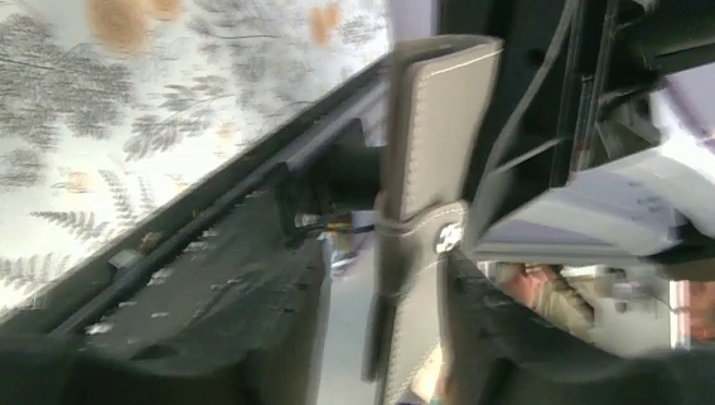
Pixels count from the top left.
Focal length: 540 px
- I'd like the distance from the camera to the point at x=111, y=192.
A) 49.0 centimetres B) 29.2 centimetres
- B
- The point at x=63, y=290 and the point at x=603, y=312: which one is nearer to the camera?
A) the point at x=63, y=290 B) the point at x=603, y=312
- A
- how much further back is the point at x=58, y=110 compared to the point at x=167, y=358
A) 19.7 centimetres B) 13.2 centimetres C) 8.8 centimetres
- A
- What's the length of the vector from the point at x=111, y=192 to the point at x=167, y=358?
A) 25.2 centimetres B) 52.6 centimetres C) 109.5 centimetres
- A
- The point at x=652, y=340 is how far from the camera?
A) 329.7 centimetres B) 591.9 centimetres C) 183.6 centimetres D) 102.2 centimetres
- D
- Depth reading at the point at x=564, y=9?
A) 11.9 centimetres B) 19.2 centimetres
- B
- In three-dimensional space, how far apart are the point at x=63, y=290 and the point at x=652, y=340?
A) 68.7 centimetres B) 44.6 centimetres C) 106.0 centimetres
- C
